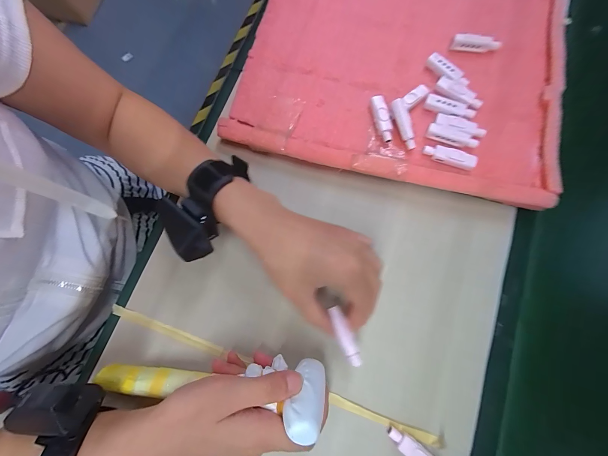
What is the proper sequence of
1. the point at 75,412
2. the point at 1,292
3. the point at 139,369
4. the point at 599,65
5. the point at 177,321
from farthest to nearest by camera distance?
the point at 599,65 → the point at 177,321 → the point at 139,369 → the point at 75,412 → the point at 1,292

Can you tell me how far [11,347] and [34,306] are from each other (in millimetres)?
36

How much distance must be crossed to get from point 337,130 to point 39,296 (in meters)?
0.341

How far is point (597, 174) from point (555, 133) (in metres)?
0.712

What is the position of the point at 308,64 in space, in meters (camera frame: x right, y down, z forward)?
(0.006, -0.204, 0.331)

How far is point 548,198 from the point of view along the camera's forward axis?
0.280m

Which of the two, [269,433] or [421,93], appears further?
[421,93]

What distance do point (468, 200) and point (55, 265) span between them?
435 mm

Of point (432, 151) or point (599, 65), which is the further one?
point (599, 65)

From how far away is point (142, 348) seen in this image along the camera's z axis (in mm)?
269

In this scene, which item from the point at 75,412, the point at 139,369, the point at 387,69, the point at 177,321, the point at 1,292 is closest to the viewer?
the point at 1,292

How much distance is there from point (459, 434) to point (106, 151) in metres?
0.464

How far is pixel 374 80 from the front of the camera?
0.332m

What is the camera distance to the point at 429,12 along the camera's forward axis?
348 millimetres

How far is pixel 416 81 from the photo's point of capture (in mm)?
330

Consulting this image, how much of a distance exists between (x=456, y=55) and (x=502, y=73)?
60mm

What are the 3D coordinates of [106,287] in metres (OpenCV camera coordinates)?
(-0.243, 0.074, 0.328)

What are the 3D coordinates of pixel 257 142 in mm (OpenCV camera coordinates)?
(-53, -97, 300)

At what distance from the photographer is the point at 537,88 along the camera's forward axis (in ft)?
1.062

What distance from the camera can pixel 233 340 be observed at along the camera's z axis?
0.276 meters

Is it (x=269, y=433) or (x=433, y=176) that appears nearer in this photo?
(x=269, y=433)

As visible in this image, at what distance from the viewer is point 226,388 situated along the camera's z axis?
200 millimetres

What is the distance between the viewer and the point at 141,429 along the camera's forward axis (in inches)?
7.54
